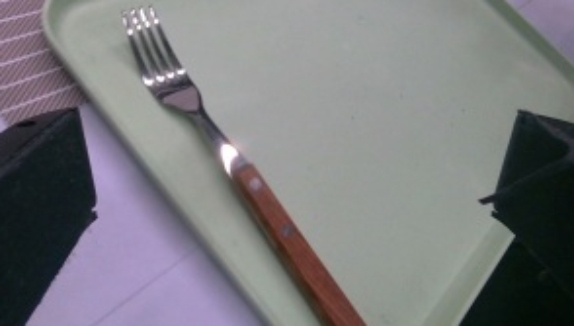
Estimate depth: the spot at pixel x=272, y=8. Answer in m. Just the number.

0.291

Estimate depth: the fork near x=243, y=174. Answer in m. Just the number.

0.210

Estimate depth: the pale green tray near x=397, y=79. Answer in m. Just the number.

0.308

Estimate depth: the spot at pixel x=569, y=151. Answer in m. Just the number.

0.074

